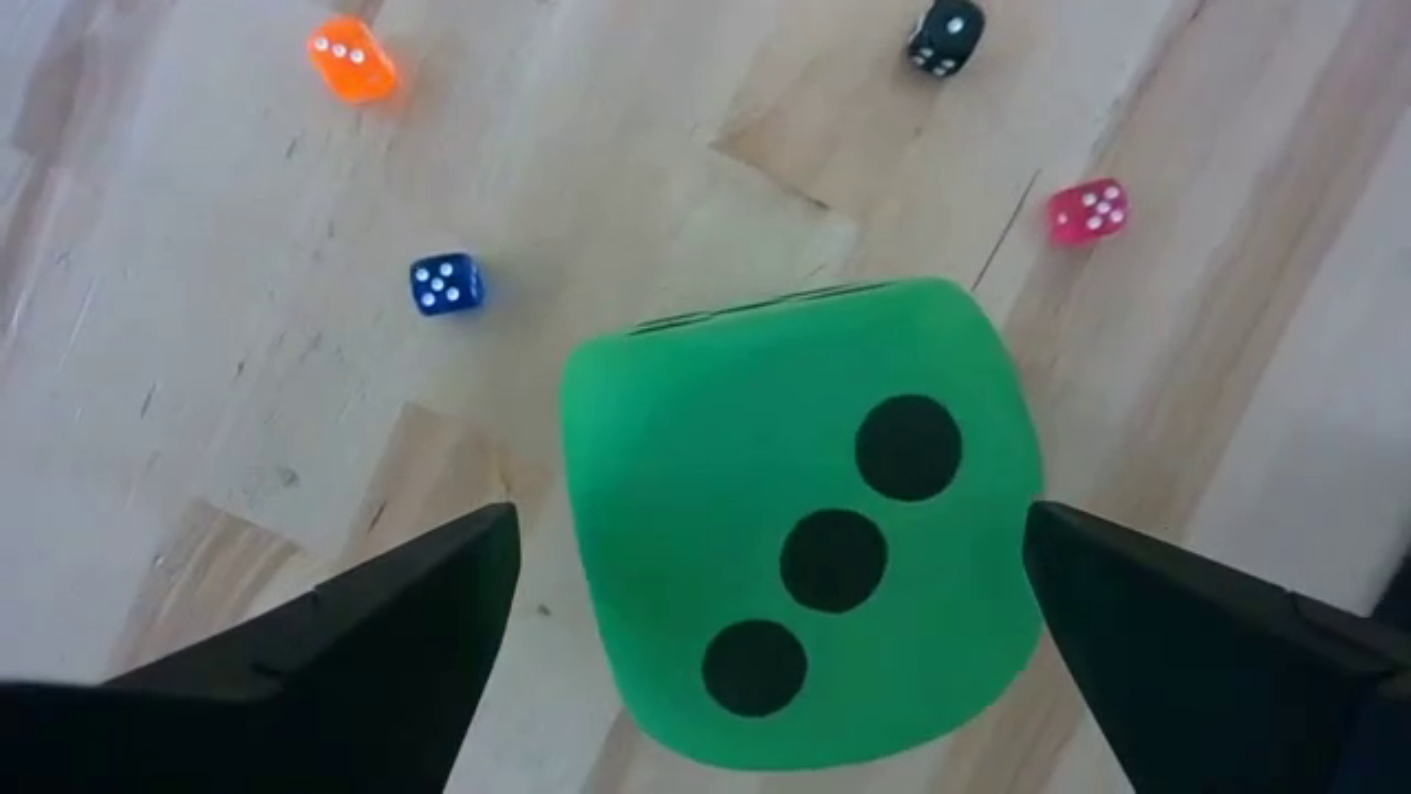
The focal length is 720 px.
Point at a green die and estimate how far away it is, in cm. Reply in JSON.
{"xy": [801, 448], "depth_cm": 11.1}
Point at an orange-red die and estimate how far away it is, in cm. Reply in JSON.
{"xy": [349, 58], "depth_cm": 16.1}
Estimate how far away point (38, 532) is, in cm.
18.4
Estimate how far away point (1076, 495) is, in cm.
19.7
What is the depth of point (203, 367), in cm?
18.1
